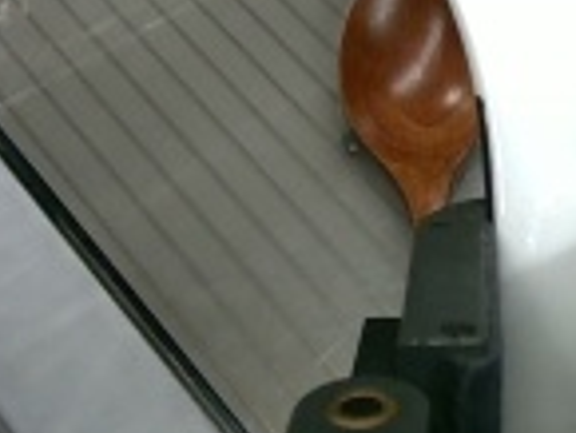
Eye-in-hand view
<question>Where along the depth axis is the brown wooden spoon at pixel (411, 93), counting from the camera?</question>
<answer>Somewhere near 22.9 centimeters.</answer>
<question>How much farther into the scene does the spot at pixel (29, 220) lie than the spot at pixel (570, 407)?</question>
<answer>Something like 15.8 centimeters.</answer>
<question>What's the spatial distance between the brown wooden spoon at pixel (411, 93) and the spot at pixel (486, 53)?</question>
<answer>Best guess: 14.6 centimeters.</answer>
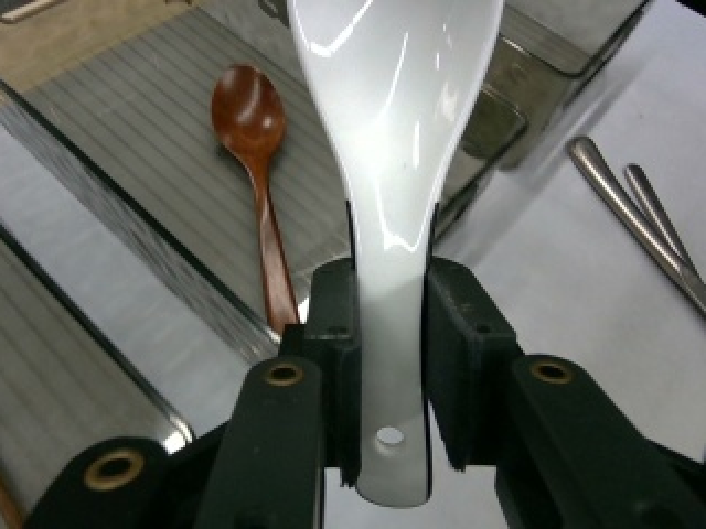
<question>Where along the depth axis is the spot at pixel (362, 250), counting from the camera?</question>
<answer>Somewhere near 8.9 centimeters.</answer>
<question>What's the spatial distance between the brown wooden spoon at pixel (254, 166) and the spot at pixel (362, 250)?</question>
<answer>Best guess: 18.6 centimeters.</answer>
